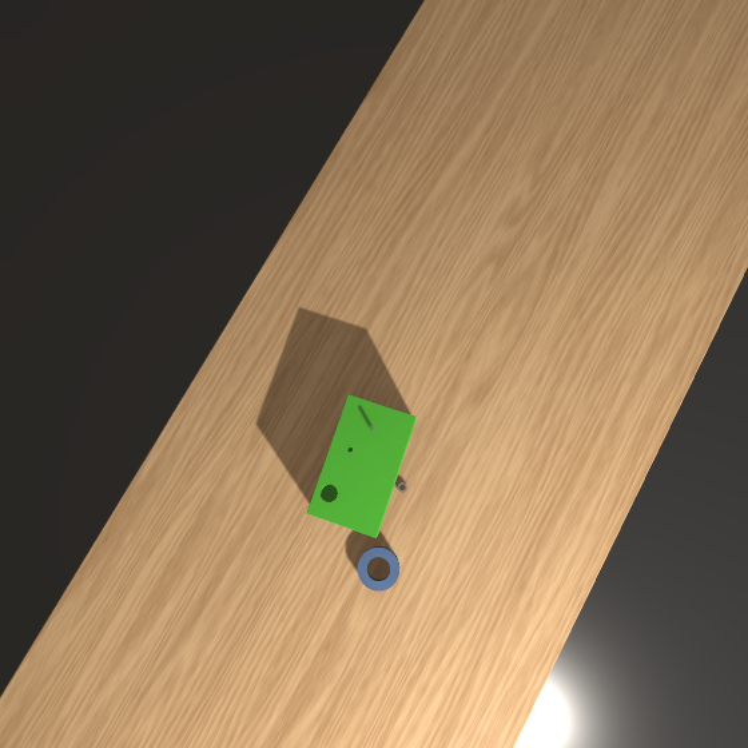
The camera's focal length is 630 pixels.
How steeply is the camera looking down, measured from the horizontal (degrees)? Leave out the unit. 79
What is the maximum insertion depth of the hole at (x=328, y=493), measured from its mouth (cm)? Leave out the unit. 1.3
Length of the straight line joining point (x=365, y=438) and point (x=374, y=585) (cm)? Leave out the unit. 20.3
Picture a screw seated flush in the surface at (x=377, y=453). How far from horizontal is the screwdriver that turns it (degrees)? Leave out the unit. 90
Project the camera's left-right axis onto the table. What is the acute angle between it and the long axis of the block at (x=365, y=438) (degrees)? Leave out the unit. 71
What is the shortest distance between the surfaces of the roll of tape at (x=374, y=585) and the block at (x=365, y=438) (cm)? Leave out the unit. 1.6
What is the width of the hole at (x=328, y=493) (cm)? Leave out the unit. 2.3
